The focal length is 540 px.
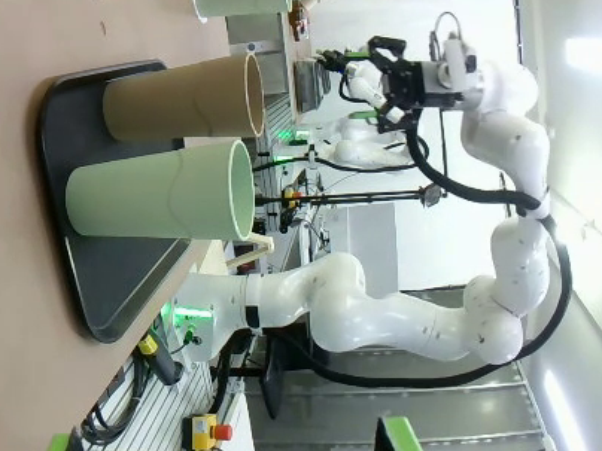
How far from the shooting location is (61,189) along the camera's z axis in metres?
0.436

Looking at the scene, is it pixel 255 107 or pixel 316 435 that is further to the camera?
pixel 316 435

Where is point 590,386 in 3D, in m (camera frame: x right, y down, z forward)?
(1.830, 0.960, 2.941)

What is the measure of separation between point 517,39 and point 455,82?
9.111 ft

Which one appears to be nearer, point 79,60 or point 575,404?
point 79,60

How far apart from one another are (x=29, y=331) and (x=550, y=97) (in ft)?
12.202

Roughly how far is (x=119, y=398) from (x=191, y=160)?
59.3 centimetres

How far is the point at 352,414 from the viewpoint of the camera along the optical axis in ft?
12.407

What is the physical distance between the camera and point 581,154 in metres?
3.037

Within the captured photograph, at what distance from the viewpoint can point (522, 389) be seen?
4.057 metres

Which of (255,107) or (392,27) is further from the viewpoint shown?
(392,27)

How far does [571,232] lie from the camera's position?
3281mm

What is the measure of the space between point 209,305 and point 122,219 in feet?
2.052

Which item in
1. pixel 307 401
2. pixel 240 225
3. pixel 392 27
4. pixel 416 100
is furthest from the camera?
pixel 307 401

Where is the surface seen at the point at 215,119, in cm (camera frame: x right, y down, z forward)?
(-7.7, -9.8, 48.6)

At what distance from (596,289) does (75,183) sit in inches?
126.41

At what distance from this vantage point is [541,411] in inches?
144.99

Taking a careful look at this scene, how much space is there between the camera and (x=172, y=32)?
2.493 feet

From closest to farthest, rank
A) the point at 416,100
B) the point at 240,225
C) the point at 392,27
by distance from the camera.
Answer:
the point at 240,225 < the point at 416,100 < the point at 392,27

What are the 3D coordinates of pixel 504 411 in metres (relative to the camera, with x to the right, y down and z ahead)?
(1.607, 1.406, 3.833)

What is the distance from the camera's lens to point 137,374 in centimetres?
89.9

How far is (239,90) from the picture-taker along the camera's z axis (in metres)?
0.471

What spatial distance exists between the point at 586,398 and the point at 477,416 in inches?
38.55
